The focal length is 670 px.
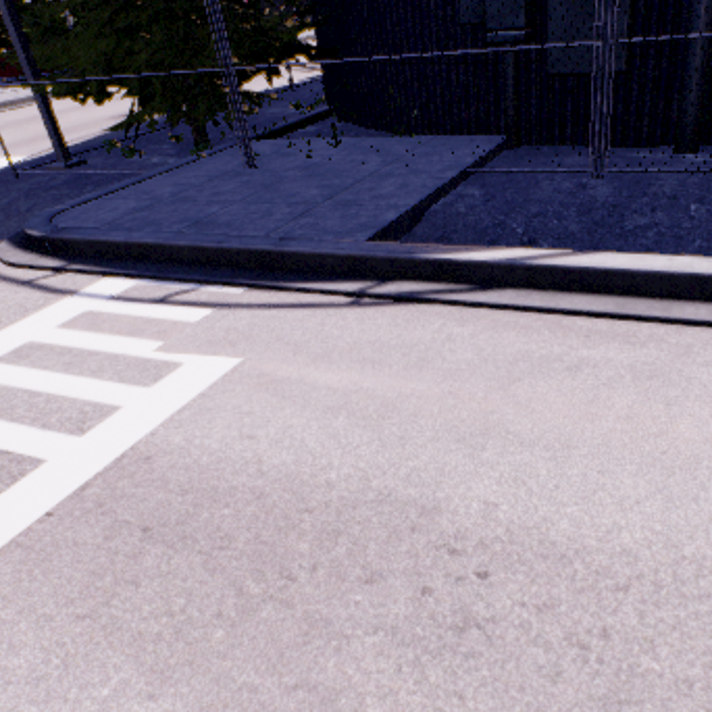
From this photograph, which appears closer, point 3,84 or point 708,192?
point 708,192

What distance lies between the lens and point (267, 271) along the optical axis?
7.25 metres

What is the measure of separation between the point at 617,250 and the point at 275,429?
4.48 m

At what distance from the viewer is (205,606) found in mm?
3228

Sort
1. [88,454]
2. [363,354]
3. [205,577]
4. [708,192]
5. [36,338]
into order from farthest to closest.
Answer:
[708,192] → [36,338] → [363,354] → [88,454] → [205,577]

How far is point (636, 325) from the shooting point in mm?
5159

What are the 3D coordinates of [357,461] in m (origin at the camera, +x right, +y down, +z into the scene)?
(0.02, 0.67, 4.12)

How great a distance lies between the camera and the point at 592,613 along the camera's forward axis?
2784 millimetres

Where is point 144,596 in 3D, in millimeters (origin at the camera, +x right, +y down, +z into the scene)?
(-1059, 1231, 3364)

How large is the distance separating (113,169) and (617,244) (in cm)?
946

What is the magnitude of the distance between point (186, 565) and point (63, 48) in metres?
12.4

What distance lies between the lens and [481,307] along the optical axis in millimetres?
5854

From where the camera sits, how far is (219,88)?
13630 mm

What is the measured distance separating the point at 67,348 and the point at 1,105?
77.0 feet

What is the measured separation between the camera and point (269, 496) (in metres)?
3.94

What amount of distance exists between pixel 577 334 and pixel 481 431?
59.8 inches

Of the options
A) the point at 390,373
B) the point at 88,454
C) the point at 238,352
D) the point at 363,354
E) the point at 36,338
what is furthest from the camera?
the point at 36,338

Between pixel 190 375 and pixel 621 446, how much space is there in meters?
3.37

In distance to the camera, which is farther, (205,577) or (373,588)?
(205,577)

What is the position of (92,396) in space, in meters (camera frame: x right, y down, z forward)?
(-2.02, 0.36, 5.44)

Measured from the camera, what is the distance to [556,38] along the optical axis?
9.50 metres

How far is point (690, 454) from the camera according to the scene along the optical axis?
12.0 ft

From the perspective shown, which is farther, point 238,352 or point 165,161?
point 165,161
